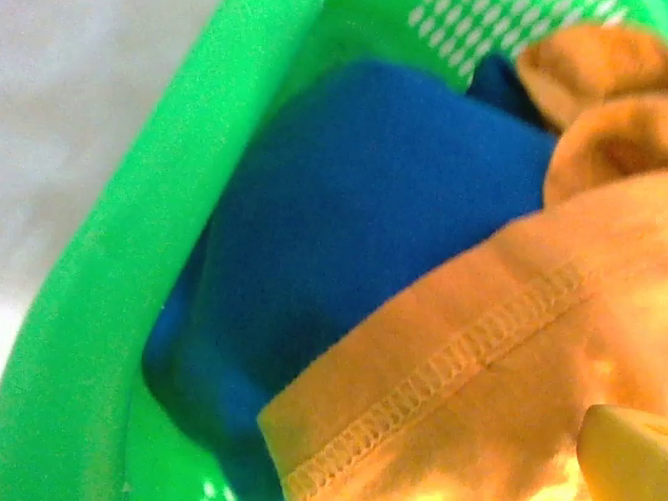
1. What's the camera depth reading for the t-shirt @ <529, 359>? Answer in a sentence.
Seen from the camera, the t-shirt @ <529, 359> lies at a depth of 10.7 cm.
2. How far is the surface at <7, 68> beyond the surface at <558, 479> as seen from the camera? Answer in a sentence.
With the surface at <558, 479> set to zero depth, the surface at <7, 68> sits at 4.6 cm.
